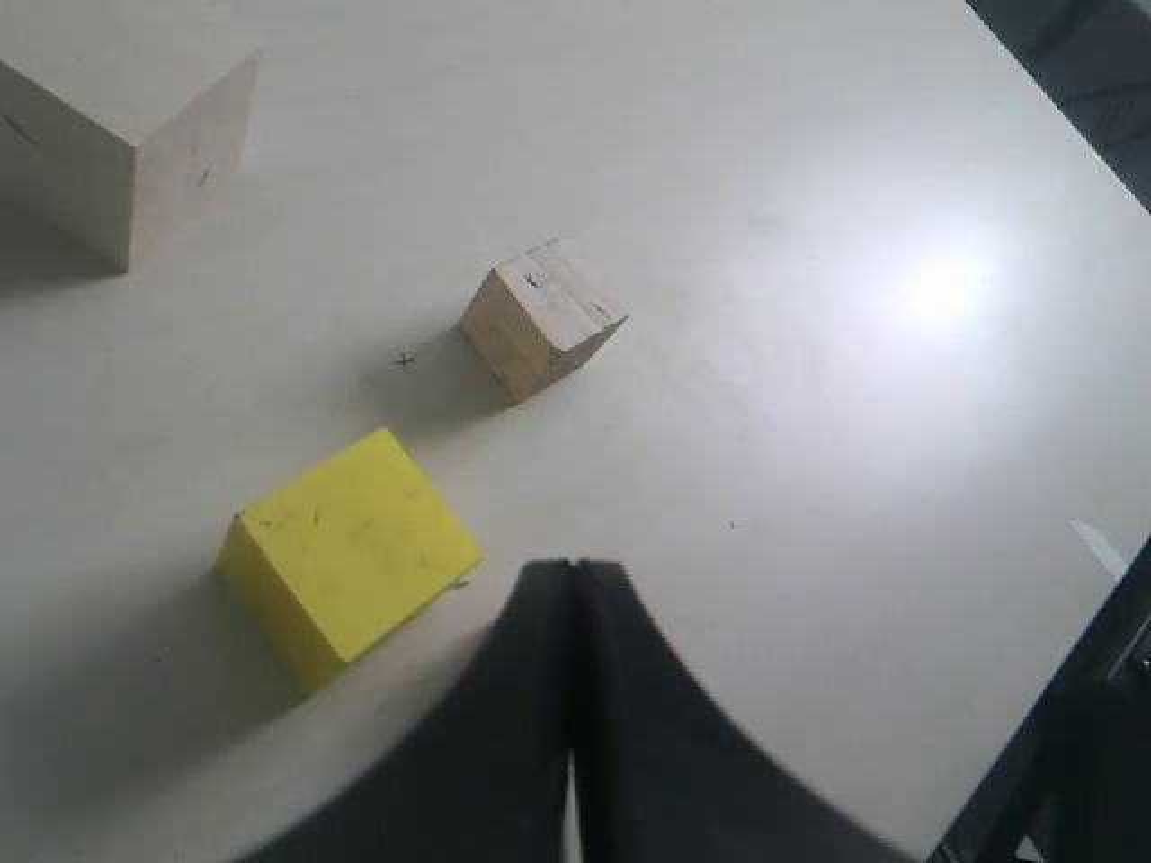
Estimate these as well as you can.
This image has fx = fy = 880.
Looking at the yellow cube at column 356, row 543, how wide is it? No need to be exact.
Around 8 centimeters across.
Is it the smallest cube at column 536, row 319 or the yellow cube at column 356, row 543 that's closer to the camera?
The yellow cube, it seems.
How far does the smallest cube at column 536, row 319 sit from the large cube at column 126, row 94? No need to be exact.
The distance is about 17 centimeters.
